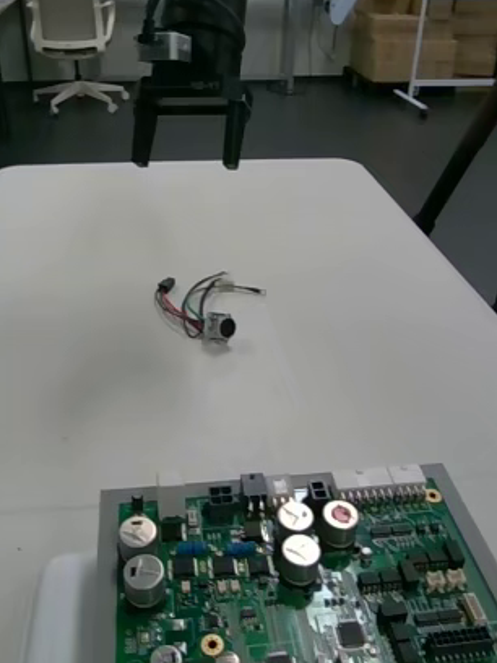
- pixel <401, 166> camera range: 3619 millimetres.
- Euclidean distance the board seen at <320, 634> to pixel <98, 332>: 514 millimetres.
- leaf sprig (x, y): No leaf sprig visible.
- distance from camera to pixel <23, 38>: 4614 millimetres.
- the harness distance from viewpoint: 785 millimetres.
